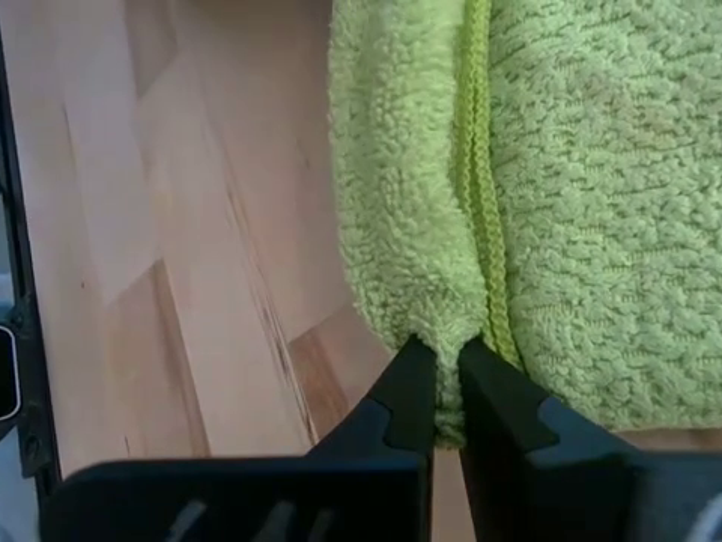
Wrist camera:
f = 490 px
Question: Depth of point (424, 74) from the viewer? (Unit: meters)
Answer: 0.113

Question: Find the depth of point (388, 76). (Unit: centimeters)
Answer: 11.3

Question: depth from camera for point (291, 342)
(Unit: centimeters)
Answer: 13.4

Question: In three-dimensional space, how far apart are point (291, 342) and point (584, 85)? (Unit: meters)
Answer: 0.095

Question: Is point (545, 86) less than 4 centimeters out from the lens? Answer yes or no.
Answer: no

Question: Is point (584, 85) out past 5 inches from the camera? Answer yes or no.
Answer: no

